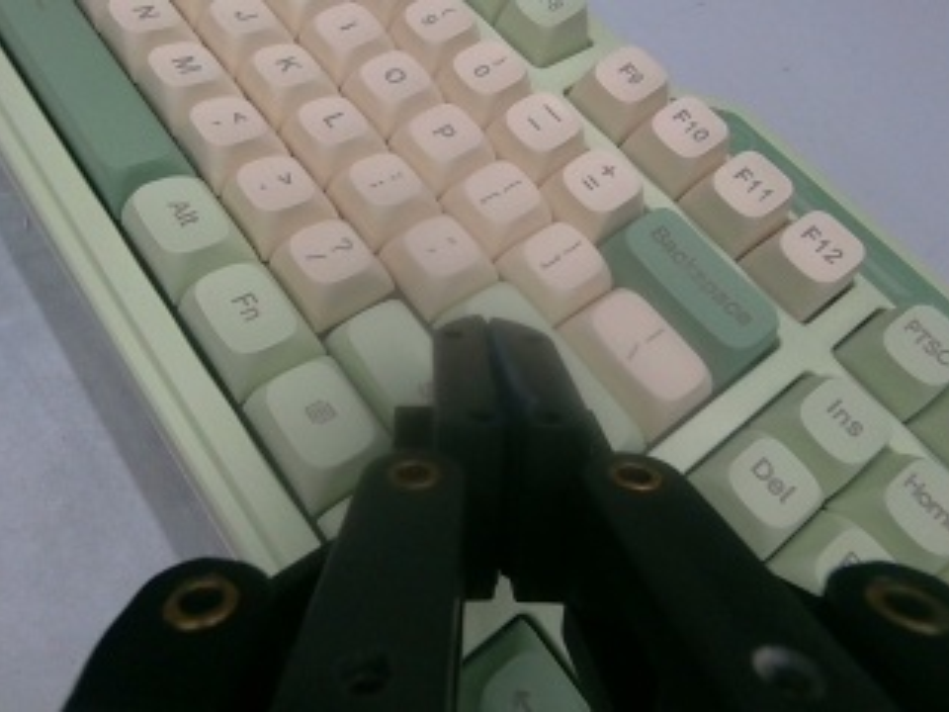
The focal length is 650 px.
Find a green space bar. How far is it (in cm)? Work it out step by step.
Pixel: (123, 149)
Endpoints: (47, 113), (119, 65)
Apparent span = sqrt((119 - 47)^2 + (113 - 65)^2) = 87 px
True span ≈ 1.8 cm
Distance from the camera = focal length * true span / apparent span = 650 * 1.8 / 87 = 13.4 cm
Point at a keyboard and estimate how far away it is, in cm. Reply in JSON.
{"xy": [318, 173], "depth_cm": 13.1}
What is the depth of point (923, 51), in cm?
25.4
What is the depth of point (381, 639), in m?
0.051
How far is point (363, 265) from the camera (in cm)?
11.8
